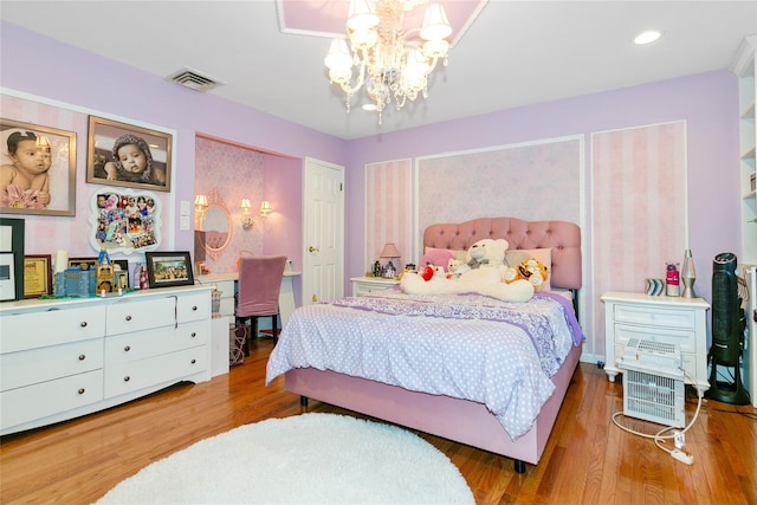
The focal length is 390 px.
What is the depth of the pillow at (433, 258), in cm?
398.2
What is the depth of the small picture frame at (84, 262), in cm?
278.3
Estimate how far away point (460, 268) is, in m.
3.631
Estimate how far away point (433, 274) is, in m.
3.461
